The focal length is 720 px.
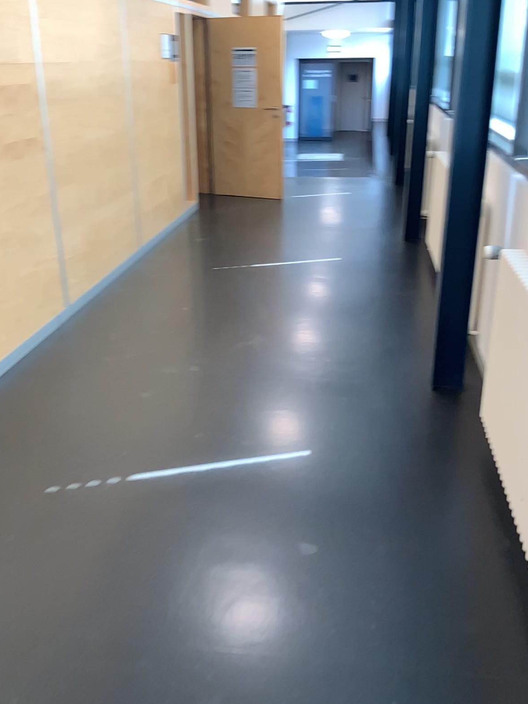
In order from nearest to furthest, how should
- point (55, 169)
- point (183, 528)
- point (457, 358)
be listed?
point (183, 528), point (457, 358), point (55, 169)

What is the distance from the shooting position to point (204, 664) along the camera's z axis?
79.6 inches

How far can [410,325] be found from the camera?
177 inches

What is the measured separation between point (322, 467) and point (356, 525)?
0.41 metres

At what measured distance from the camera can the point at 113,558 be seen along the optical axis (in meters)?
2.45

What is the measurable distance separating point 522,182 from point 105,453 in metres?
2.08

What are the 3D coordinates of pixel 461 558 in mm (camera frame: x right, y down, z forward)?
(659, 690, 2427)

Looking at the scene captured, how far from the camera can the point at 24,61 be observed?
3.96 metres

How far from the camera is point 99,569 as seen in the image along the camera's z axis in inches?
94.3

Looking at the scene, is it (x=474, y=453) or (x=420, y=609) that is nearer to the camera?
(x=420, y=609)

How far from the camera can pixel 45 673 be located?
6.51 feet

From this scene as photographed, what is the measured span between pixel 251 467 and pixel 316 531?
1.63 feet

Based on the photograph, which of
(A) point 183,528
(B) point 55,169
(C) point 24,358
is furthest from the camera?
(B) point 55,169

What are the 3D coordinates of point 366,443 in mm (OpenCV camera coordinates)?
(447, 400, 3157)

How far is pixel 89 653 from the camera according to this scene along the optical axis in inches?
80.8

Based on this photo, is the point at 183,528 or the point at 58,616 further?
the point at 183,528

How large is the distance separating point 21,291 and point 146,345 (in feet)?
2.53

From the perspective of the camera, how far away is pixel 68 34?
14.8 ft

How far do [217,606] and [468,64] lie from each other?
97.6 inches

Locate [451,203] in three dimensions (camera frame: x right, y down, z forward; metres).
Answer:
(0.89, -0.71, 3.44)

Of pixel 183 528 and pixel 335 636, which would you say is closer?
pixel 335 636

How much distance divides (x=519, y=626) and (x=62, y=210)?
363 cm

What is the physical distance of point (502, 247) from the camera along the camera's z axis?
9.68 feet
